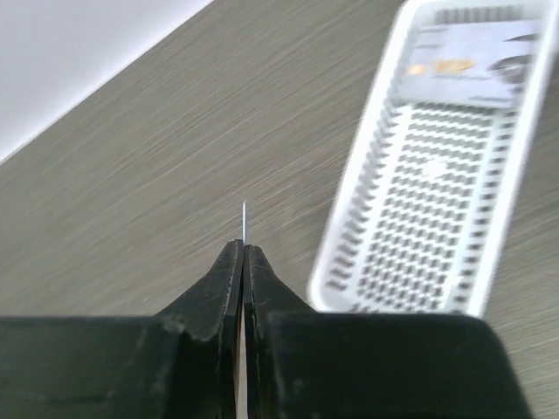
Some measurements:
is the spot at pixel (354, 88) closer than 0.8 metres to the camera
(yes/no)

Yes

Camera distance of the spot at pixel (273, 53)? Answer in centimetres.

I'd estimate 40.9 centimetres.

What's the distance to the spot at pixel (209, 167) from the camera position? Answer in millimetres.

That's 399 millimetres.

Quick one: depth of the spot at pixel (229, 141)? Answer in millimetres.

About 398 millimetres from the camera.

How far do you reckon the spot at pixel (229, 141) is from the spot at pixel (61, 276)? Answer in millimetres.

My estimate is 267 millimetres.

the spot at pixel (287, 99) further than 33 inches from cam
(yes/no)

No

